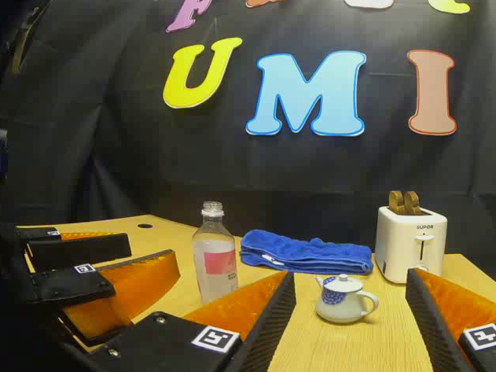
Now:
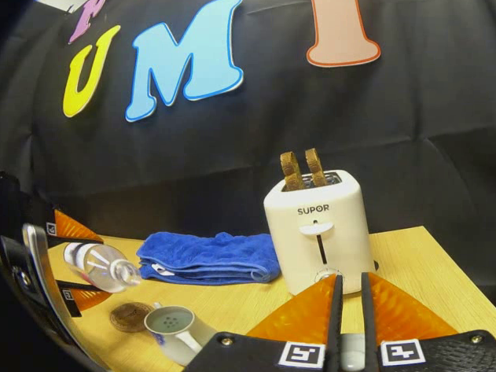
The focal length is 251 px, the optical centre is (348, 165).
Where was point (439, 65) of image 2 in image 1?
[494, 143]
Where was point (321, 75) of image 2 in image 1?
[415, 137]
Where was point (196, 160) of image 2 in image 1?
[310, 181]
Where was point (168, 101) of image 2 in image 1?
[295, 129]
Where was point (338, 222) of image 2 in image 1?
[435, 236]
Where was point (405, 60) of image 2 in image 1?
[472, 134]
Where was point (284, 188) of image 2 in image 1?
[394, 212]
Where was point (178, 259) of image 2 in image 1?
[286, 252]
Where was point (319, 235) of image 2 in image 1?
[424, 242]
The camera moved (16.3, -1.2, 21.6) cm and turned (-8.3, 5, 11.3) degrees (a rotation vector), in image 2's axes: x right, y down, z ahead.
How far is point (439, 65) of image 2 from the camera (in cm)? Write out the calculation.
In image 1: (494, 143)
Lens distortion: too large to triangulate
Depth ≈ 47.7 cm
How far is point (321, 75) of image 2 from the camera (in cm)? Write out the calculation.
In image 1: (415, 137)
Lens distortion: too large to triangulate
Depth ≈ 49.0 cm
